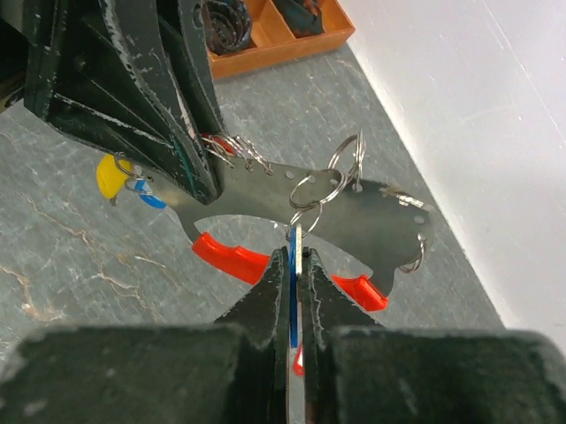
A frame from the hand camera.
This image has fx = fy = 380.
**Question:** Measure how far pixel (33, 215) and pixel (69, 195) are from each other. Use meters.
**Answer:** 0.038 m

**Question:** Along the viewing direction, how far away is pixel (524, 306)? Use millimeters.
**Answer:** 707 mm

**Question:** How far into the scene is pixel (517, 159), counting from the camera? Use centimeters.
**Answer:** 63.7 cm

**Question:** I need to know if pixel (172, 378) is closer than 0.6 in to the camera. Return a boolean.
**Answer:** false

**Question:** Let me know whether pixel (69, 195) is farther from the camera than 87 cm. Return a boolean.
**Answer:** false

